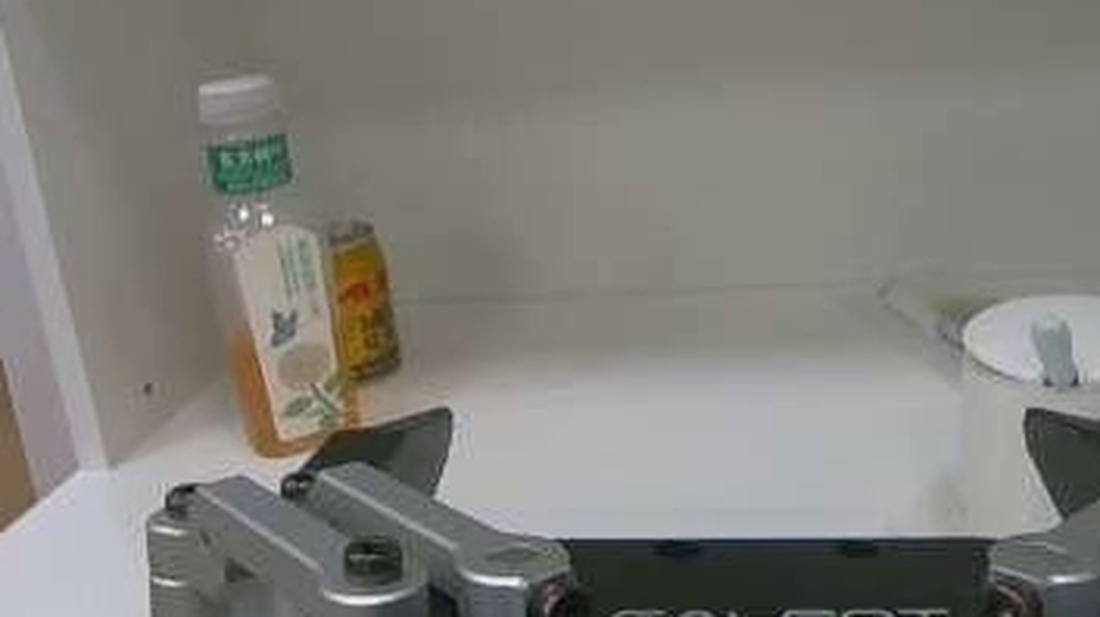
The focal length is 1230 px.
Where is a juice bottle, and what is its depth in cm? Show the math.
Position in the image: (269, 257)
Edge pixels: (241, 79), (296, 452)
Span in pixels = sqrt((296 - 241)^2 + (452 - 79)^2) = 377 px
True span: about 20.3 cm
Distance = focal length * true span / span in pixels = 1230 * 20.3 / 377 = 66.2 cm
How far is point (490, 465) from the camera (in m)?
0.635
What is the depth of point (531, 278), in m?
0.865
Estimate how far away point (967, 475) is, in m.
0.504
